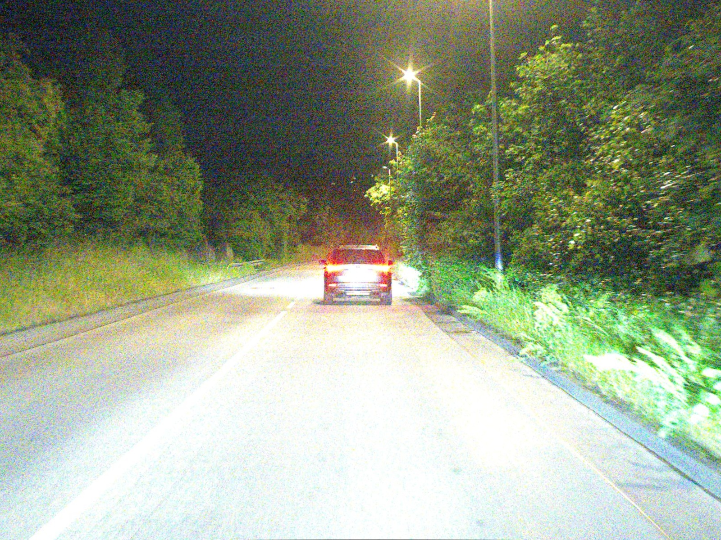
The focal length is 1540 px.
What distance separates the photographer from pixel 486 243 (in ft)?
98.6

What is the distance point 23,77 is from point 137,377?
48.8 ft

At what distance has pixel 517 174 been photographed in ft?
98.2

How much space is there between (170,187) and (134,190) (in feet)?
33.5

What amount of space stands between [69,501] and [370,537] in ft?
6.70

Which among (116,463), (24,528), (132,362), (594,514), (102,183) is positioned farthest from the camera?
(102,183)

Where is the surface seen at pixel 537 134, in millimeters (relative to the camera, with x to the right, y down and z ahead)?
(3392, -2582, 29522)

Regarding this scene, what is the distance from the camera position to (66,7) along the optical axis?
4050 cm

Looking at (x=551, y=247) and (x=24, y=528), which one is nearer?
(x=24, y=528)

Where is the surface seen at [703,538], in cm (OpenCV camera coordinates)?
(184, 143, 826)

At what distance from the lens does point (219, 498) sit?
9.38 meters

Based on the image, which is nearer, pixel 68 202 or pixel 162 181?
pixel 68 202

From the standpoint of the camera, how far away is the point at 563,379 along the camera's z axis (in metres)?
17.0

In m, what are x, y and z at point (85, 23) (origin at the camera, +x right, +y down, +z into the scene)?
(-7.19, -6.41, 40.44)

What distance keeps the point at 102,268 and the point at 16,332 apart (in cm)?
1353

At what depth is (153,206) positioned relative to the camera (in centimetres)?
4902

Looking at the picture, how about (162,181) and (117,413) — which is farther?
(162,181)

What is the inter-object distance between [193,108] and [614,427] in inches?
1792

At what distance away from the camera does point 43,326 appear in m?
26.3

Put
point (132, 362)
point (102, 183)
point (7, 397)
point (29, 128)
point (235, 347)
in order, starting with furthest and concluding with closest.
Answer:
point (102, 183), point (29, 128), point (235, 347), point (132, 362), point (7, 397)

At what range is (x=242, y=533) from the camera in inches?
323

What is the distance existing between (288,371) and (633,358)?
239 inches

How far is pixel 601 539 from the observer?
8179 millimetres
